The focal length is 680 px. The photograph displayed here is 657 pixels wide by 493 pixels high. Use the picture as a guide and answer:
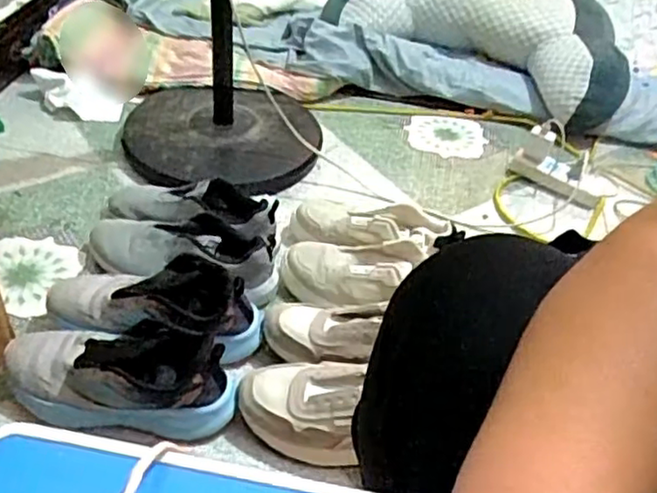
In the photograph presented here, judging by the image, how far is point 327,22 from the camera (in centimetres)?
144.2

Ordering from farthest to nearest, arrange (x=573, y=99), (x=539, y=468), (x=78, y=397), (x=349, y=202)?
(x=573, y=99)
(x=349, y=202)
(x=78, y=397)
(x=539, y=468)

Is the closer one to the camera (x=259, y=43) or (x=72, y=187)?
(x=72, y=187)

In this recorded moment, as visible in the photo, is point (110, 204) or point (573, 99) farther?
point (573, 99)

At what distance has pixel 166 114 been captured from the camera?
1283mm

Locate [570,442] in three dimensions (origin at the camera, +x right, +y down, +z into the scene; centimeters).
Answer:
(8.7, 7.0, 24.2)

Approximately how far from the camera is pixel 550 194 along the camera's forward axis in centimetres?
119.4

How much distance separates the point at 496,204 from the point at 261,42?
645 millimetres

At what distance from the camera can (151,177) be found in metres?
1.20

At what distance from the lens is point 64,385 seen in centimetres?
79.7

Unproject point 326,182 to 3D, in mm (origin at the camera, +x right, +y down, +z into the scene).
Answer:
(-4, -115, 1212)

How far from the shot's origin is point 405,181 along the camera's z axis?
125.6cm

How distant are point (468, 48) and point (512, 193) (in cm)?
39.6

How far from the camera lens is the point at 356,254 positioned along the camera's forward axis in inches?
38.58

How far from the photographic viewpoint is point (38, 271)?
40.45 inches

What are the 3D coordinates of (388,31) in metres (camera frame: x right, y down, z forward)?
(0.126, -0.452, 1.424)

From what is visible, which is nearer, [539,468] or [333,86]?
[539,468]

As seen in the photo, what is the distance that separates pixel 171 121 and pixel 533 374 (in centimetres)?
108.7

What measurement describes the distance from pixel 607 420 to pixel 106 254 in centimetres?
86.5

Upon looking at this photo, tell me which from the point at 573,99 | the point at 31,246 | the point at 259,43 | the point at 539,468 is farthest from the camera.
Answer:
the point at 259,43

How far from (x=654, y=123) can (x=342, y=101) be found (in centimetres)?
62.0

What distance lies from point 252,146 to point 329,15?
42.9 centimetres

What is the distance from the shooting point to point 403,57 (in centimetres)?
140.8
